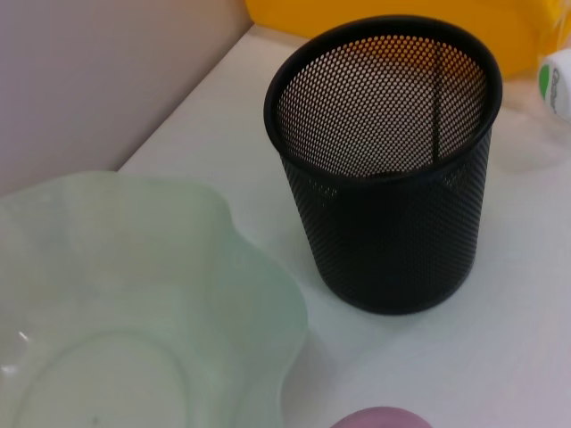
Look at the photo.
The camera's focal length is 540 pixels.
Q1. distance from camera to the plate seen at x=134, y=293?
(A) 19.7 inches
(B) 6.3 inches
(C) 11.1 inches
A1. C

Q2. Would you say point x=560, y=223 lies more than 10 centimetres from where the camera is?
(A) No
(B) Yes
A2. B

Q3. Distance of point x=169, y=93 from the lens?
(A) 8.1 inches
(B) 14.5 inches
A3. B

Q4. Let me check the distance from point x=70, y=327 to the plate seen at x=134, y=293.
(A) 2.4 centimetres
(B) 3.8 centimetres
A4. B

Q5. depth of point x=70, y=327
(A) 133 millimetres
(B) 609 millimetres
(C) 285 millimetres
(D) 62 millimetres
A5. C

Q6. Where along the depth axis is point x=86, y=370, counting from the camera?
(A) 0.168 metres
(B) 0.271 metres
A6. B

